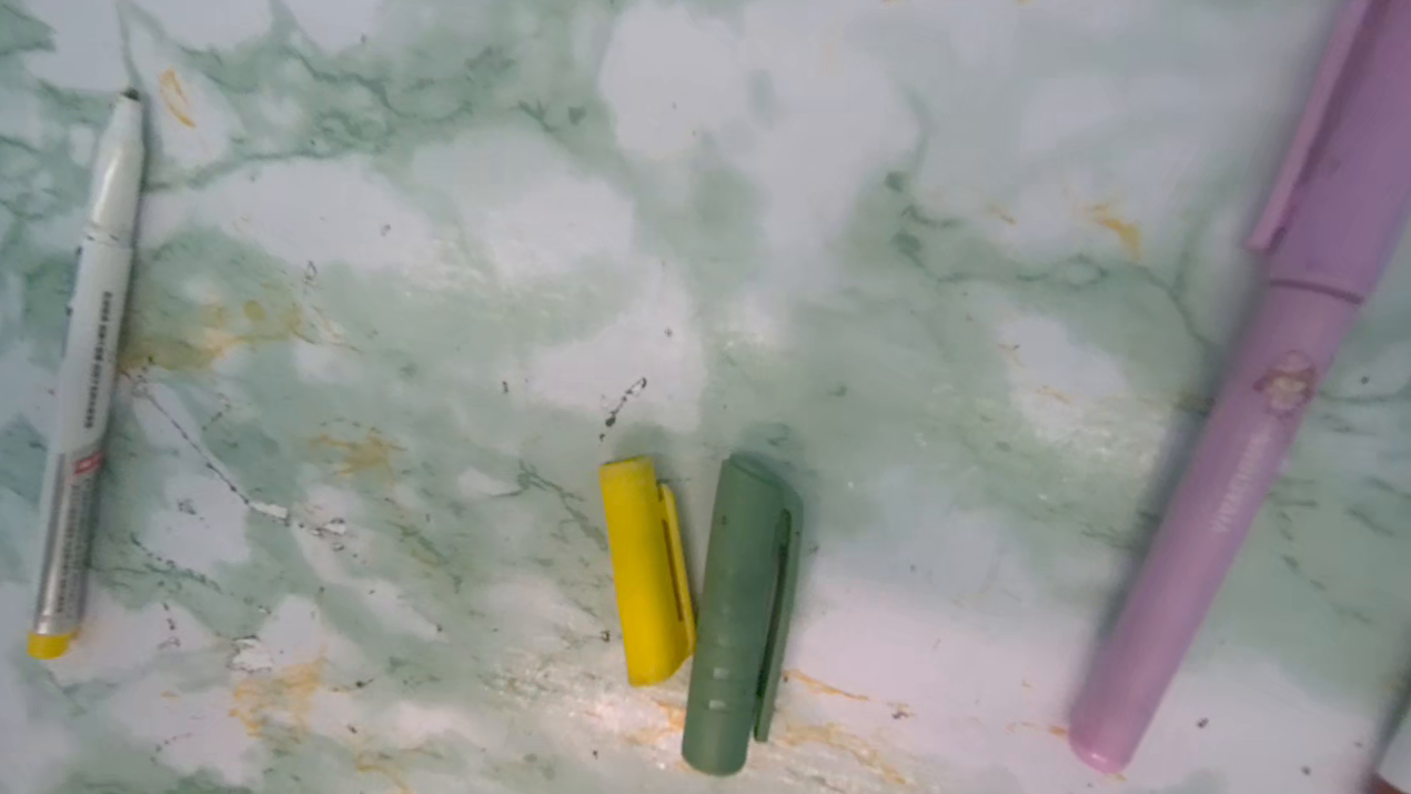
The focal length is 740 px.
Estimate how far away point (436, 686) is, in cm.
17.0
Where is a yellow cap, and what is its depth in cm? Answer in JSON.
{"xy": [635, 498], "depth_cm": 14.2}
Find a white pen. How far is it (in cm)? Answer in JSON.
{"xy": [118, 164], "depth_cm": 16.1}
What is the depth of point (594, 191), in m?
0.143
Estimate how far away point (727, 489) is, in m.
0.136
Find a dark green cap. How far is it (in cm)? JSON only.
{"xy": [746, 603], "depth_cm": 13.8}
